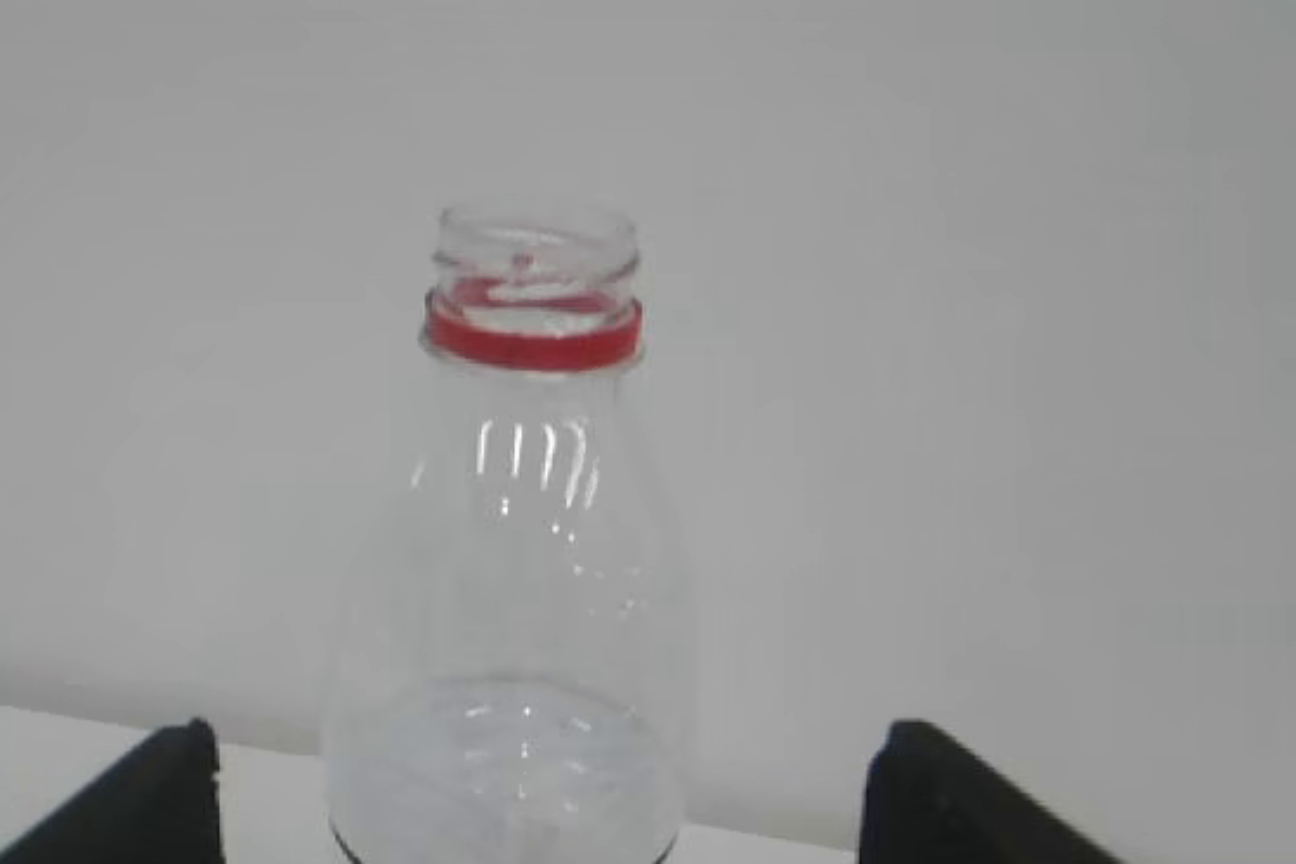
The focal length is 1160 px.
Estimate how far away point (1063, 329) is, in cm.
31.8
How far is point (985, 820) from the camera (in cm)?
9.4
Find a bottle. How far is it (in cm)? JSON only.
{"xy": [511, 714], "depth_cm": 18.7}
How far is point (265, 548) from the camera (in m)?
0.398
